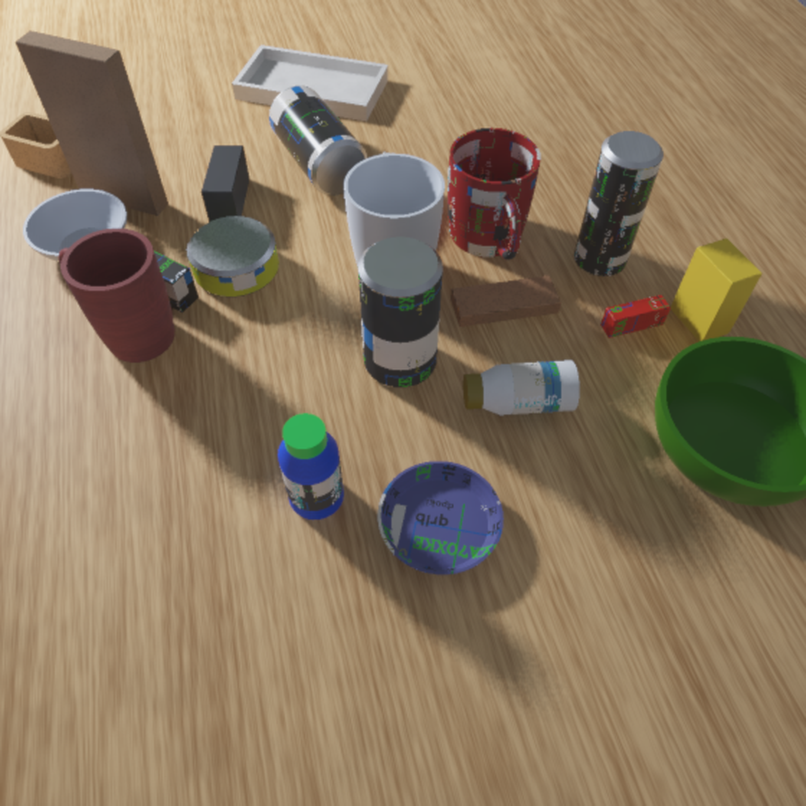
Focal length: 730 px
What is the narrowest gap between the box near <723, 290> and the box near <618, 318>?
0.017 meters
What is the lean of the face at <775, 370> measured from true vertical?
13 deg
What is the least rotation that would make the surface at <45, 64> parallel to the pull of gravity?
0 deg
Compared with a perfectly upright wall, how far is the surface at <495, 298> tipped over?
90 deg
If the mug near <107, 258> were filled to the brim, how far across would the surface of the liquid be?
0.065 meters
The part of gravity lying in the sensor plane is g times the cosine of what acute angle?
54 deg
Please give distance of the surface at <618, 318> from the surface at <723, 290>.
0.090 meters
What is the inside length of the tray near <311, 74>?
0.160 meters
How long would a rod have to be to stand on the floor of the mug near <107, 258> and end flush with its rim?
0.093 meters
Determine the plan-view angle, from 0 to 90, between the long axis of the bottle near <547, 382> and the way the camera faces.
85 deg
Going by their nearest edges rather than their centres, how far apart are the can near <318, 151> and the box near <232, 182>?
0.046 meters
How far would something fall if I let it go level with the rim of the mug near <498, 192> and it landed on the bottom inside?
0.092 meters
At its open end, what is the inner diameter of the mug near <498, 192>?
0.080 meters
